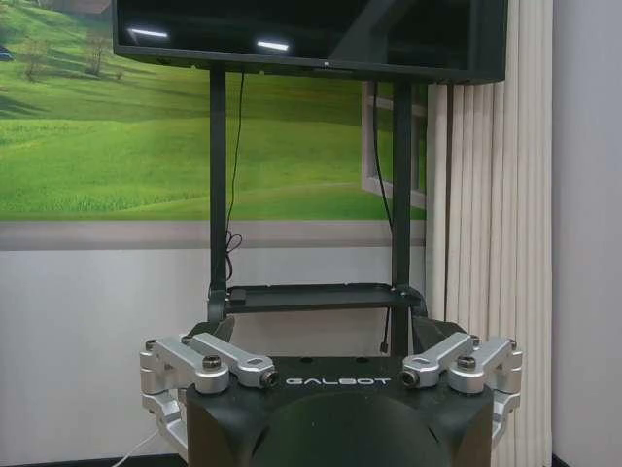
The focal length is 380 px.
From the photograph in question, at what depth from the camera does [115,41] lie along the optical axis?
2.686 ft

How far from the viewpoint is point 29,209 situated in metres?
1.057

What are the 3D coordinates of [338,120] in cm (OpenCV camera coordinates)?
(10.1, -35.3, 114.9)

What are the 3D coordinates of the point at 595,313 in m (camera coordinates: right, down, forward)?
(0.776, 0.206, 1.004)

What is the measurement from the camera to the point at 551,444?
115.4 cm

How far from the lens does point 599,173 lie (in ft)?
3.221

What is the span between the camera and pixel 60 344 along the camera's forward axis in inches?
42.86

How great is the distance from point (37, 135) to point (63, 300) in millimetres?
467

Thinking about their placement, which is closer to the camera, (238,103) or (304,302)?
(304,302)

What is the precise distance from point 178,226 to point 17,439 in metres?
0.762

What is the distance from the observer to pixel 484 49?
0.954 meters

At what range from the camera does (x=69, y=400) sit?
1.100 m

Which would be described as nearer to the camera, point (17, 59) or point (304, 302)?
point (304, 302)

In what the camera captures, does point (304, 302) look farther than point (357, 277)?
No

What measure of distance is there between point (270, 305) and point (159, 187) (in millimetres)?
514

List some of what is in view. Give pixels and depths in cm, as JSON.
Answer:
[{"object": "television stand", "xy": [311, 291], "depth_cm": 103.5}]

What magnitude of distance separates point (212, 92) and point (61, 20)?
19.39 inches

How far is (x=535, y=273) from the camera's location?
1.100 metres
